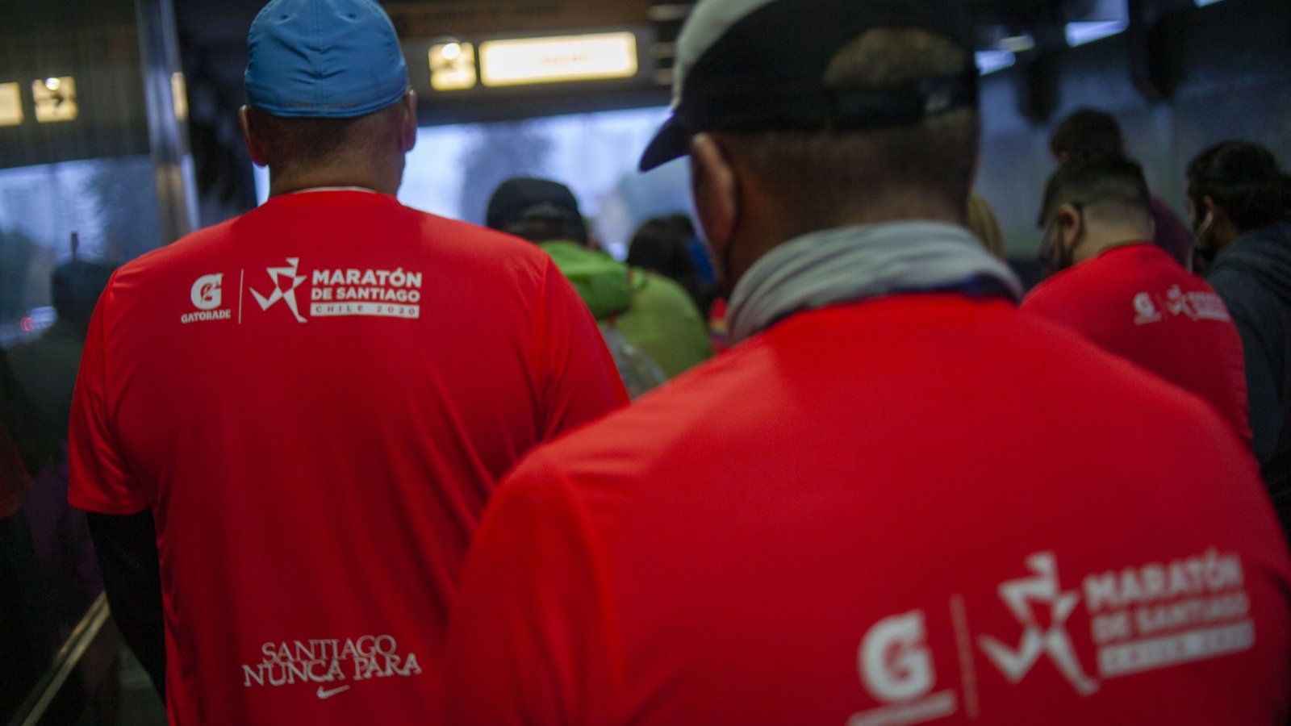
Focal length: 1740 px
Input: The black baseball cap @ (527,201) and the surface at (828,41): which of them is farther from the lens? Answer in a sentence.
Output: For the black baseball cap @ (527,201) versus the surface at (828,41), the deeper object is the black baseball cap @ (527,201).
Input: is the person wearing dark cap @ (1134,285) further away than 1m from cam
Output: Yes
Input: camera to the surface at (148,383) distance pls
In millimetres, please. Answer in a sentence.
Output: The surface at (148,383) has a depth from the camera of 2264mm.
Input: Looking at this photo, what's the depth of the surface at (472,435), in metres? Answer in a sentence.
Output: The surface at (472,435) is at a depth of 2.274m.
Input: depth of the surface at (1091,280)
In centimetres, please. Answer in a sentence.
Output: The range from the camera to the surface at (1091,280) is 325.6cm.
